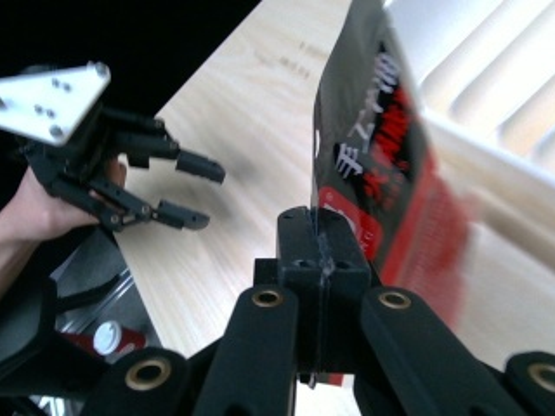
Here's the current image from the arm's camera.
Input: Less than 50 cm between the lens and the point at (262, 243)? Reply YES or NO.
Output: YES
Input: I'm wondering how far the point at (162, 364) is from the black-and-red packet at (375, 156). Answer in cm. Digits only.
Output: 8.9
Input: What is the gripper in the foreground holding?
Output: It is holding a black-and-red packet with printed characters on it.
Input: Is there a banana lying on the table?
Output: No, there isn't.
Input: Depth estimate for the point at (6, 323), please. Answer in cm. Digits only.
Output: 35.4
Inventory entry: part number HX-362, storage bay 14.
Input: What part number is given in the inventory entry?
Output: The part number is HX-362.
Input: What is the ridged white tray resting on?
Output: The ridged white tray is on the light wooden table.
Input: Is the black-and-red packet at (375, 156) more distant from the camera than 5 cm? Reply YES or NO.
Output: YES
